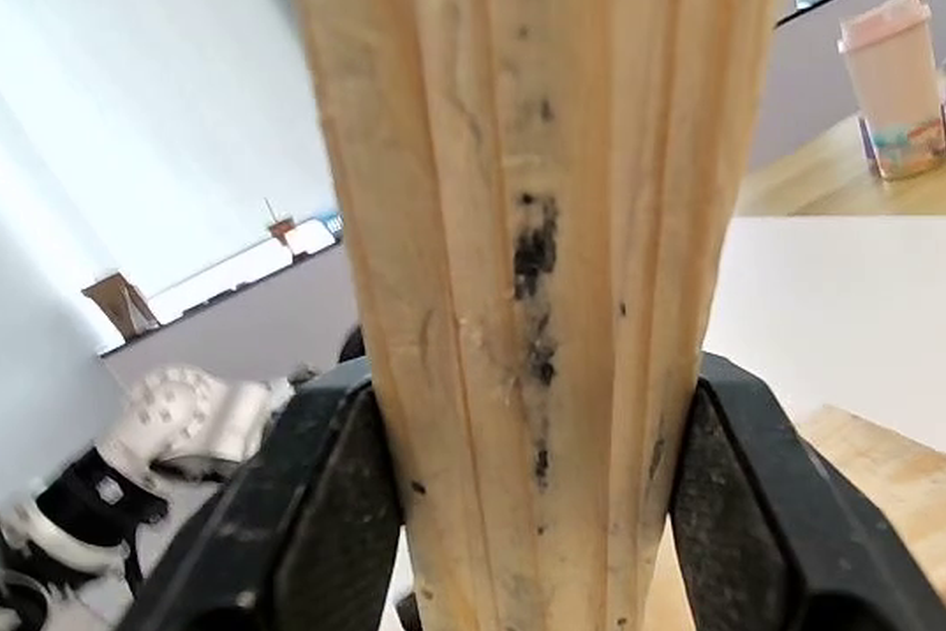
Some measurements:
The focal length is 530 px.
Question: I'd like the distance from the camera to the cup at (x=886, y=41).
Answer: The z-distance from the camera to the cup at (x=886, y=41) is 53.4 cm.

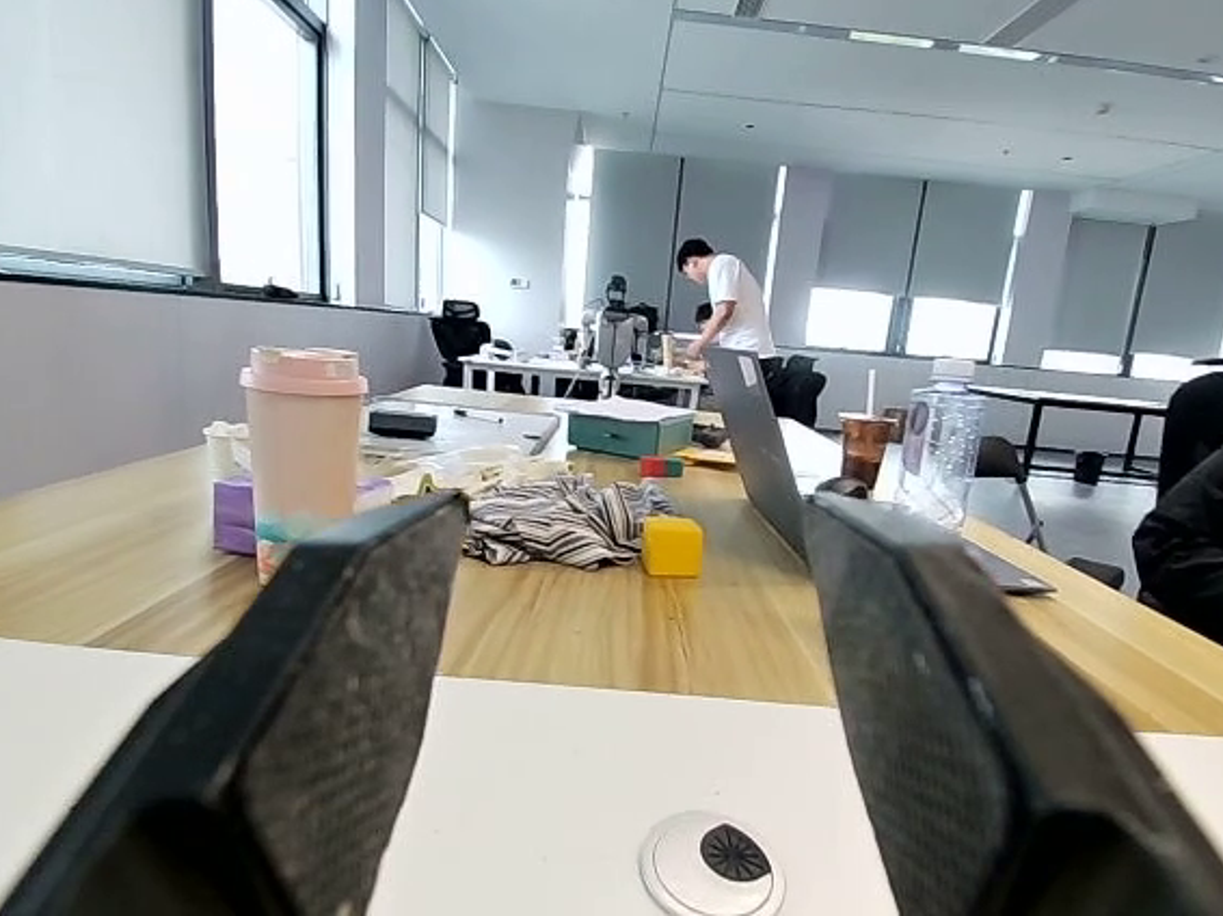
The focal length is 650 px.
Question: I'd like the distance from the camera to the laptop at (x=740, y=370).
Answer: The z-distance from the camera to the laptop at (x=740, y=370) is 70.4 cm.

